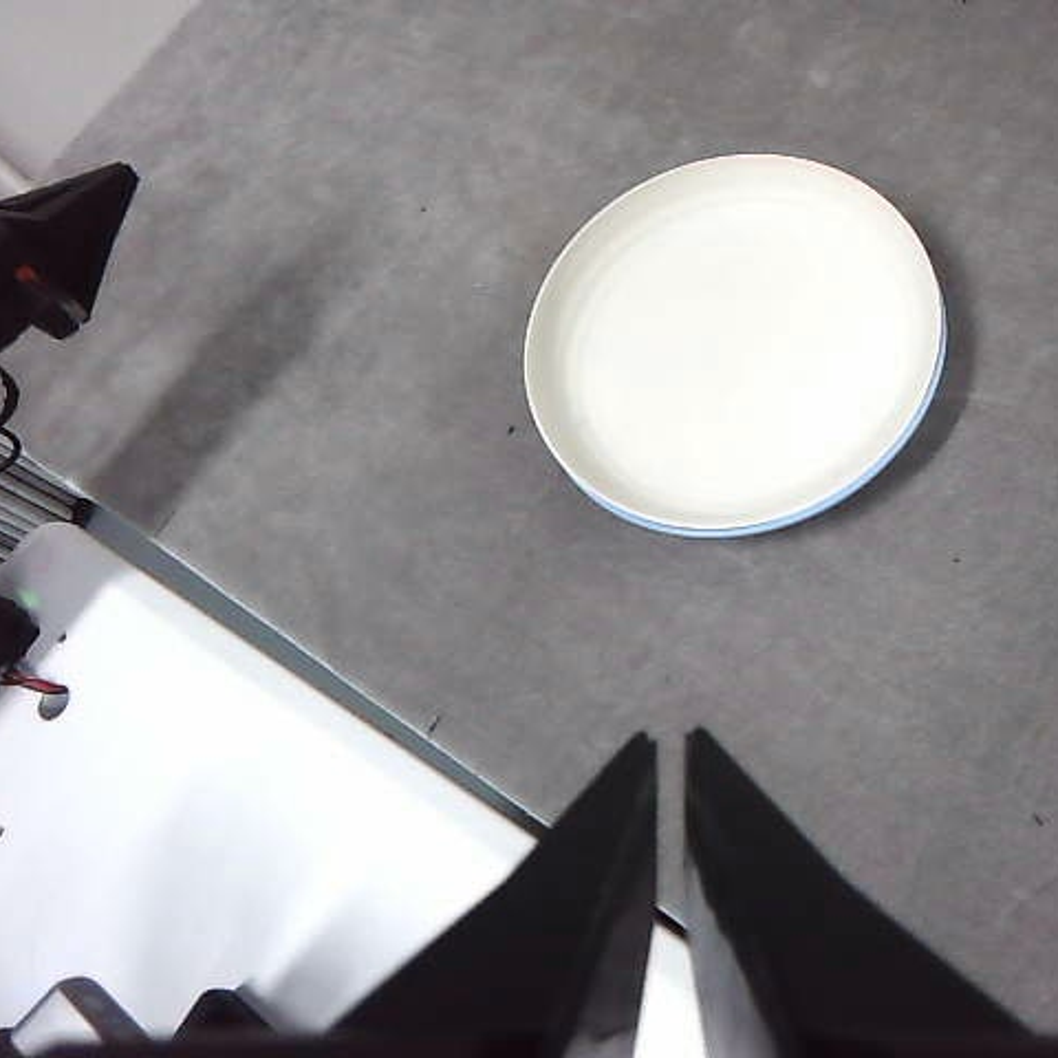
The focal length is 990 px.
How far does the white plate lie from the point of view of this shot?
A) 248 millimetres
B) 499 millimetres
B) 499 millimetres
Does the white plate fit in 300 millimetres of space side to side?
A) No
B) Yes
B) Yes
